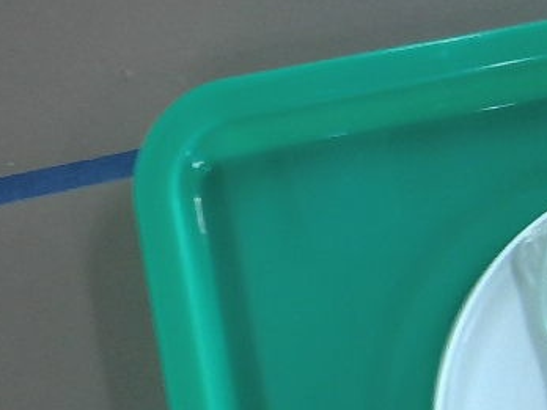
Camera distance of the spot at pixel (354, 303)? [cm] 27.9
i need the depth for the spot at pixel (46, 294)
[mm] 258
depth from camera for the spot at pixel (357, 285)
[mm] 280
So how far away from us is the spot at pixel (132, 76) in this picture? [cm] 26.9
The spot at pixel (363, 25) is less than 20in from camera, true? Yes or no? yes
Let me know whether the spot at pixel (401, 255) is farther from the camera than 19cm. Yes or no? yes
